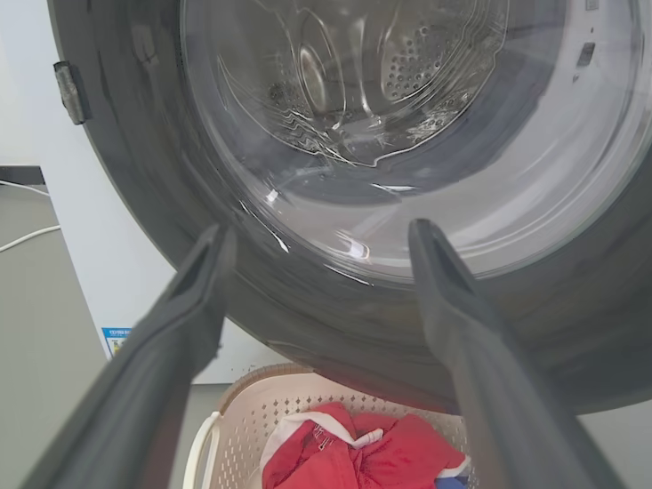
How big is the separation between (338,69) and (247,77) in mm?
86

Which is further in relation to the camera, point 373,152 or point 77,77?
point 373,152

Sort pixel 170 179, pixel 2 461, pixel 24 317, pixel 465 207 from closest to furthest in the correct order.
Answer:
1. pixel 170 179
2. pixel 465 207
3. pixel 2 461
4. pixel 24 317

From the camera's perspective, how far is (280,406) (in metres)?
0.522

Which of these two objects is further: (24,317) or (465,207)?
(24,317)

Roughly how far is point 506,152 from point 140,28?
0.347 metres

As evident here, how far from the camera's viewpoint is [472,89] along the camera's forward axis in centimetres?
41.4

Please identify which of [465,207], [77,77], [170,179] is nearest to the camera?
[77,77]

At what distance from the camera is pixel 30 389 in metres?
0.640

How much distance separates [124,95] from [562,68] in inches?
14.95

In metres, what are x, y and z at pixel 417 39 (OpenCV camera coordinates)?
(0.085, -0.191, 0.388)

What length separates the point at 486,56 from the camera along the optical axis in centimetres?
39.1

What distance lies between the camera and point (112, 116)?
341 millimetres

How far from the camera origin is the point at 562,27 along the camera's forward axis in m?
0.358

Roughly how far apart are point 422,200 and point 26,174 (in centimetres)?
102.5

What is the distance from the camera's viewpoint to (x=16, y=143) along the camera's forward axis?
1000 mm

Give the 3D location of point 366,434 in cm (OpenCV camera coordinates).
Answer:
(4.3, 20.7, 49.4)

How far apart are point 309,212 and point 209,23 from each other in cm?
20.0

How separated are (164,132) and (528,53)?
0.333 m

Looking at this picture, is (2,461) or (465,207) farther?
(2,461)

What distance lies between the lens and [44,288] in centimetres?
79.8

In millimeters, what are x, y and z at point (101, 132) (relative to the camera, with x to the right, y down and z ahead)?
(-181, -91, 348)

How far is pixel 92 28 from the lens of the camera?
0.303m
